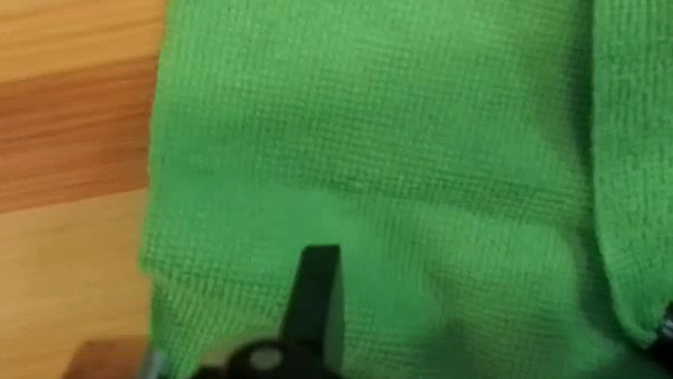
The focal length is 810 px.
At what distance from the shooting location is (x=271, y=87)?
0.579 feet

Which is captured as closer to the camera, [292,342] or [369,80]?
[292,342]

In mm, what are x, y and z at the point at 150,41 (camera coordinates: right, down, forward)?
(-41, -33, 187)

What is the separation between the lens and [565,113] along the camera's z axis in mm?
170

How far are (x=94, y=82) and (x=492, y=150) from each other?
0.297 feet

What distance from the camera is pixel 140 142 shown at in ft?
0.639

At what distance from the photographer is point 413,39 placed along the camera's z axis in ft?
0.560

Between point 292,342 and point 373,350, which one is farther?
point 373,350

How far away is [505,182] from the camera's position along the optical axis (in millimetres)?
176

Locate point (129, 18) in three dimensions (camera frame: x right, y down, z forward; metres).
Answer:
(-0.045, -0.038, 0.186)

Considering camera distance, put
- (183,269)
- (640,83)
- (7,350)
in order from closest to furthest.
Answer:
(640,83)
(183,269)
(7,350)

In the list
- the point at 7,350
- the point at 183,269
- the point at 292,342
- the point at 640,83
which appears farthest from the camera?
the point at 7,350

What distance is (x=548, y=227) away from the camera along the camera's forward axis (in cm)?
17.8

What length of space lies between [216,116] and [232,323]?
1.84 inches

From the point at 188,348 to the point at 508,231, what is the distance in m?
0.077

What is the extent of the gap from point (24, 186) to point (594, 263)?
0.436ft

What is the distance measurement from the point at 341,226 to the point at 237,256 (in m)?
0.024

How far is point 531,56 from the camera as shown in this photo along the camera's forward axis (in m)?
0.169

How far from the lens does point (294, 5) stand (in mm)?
173

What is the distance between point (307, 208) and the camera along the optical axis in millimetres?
185

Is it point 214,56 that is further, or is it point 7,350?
point 7,350

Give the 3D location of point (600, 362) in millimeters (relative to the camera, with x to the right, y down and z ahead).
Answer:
(61, 40, 183)

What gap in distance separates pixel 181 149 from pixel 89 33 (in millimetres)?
33
